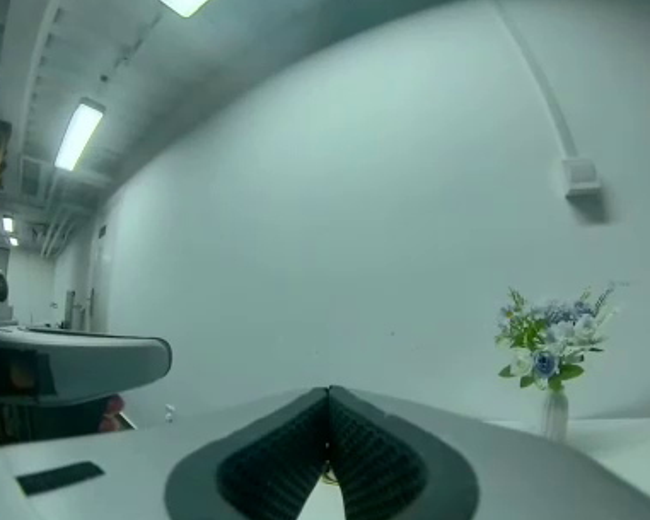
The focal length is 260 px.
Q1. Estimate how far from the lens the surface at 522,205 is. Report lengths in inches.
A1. 21.6 inches

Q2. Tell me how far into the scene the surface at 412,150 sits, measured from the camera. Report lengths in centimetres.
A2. 72.2 centimetres

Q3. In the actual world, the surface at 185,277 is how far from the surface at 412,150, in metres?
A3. 1.177 metres

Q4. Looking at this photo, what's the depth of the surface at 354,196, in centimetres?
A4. 79.9 centimetres

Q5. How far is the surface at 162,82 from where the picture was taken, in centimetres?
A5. 147.3 centimetres

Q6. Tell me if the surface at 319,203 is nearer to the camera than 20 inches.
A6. Nope

